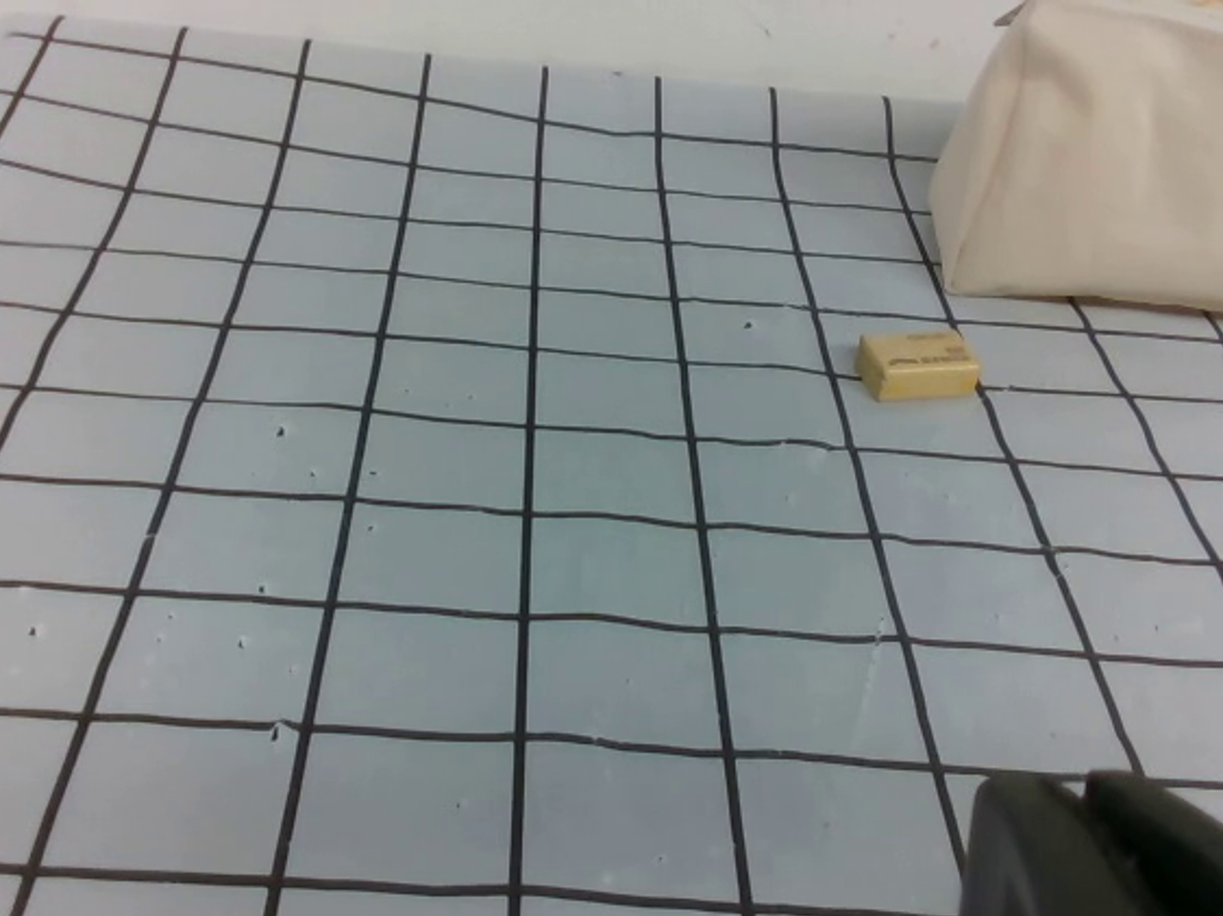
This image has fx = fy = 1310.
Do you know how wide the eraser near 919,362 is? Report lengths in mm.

around 22 millimetres

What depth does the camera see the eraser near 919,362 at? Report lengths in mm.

around 412 millimetres

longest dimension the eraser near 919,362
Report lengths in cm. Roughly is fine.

around 4 centimetres

